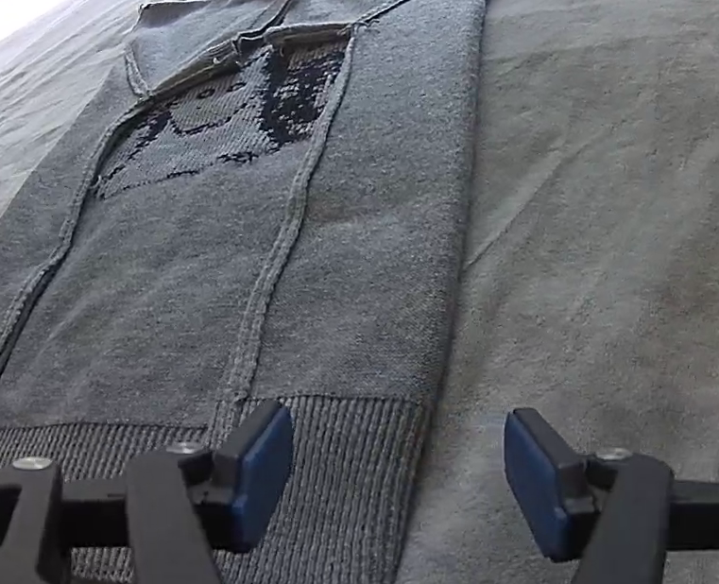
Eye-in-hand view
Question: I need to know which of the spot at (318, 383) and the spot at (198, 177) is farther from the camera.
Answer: the spot at (198, 177)

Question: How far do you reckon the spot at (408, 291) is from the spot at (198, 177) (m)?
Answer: roughly 0.163 m

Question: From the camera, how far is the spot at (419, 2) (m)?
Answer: roughly 0.392 m

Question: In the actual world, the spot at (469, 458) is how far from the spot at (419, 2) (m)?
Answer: roughly 0.298 m

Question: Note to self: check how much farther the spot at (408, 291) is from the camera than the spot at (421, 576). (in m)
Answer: roughly 0.063 m

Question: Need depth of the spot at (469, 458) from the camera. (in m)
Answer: roughly 0.188 m

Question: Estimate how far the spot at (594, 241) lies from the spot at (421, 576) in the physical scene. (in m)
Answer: roughly 0.122 m

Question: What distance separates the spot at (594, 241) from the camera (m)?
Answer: roughly 0.223 m

